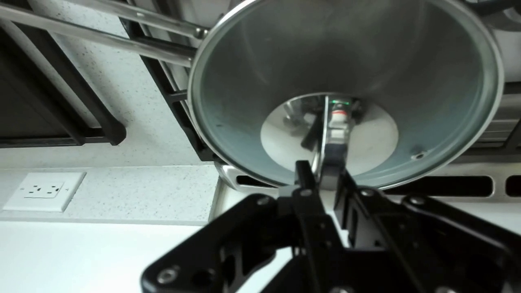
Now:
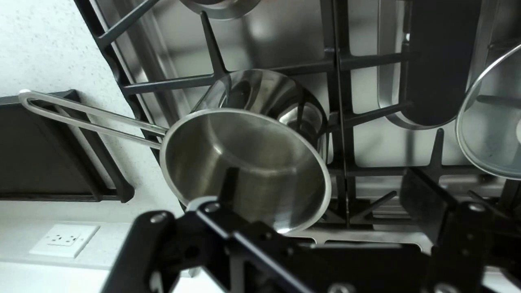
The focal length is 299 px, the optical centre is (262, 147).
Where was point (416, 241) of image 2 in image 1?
[488, 171]
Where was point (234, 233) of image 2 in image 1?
on the gripper
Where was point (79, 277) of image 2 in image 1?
[74, 233]
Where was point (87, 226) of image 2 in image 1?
[70, 173]
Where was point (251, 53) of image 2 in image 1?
out of view
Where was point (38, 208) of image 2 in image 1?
[1, 155]
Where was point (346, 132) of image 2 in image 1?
hidden
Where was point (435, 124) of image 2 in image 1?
out of view
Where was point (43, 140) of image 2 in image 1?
out of view
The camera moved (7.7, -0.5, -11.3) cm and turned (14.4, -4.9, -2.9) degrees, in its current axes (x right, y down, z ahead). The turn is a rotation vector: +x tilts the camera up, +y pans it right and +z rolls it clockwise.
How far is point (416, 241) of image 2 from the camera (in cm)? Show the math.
Match in image 1: (488, 171)
Lens distortion: small
With the camera's turn undone = (488, 171) rotated by (-14.4, 4.9, 2.9) degrees = (544, 269)
Shift in x = 544 - 416 = 128 px
Pixels from centre = 544 - 262 = 282 px
Depth = (focal length * move right - pixels from centre * move ahead) / shift = (299 * 7.7 - 282 * (-11.3)) / 128 = (2302.3 - (-3186.6)) / 128 = 5488.9 / 128 = 42.9 cm
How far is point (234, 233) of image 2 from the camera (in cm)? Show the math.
Match in image 1: it moves with the camera, so can't triangulate
Estimated depth: about 9.4 cm
